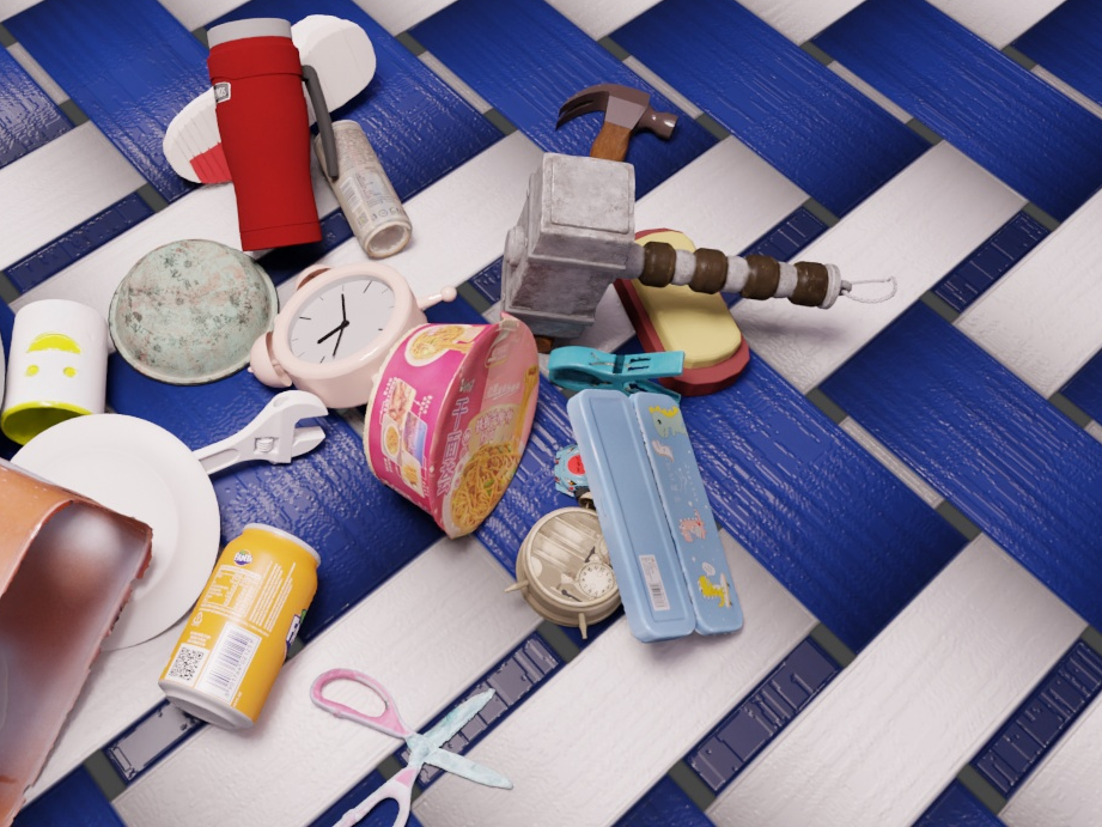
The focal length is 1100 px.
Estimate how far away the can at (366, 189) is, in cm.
106.1
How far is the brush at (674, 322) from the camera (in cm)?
101.0
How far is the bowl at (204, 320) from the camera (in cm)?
100.5
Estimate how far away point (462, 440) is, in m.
0.851
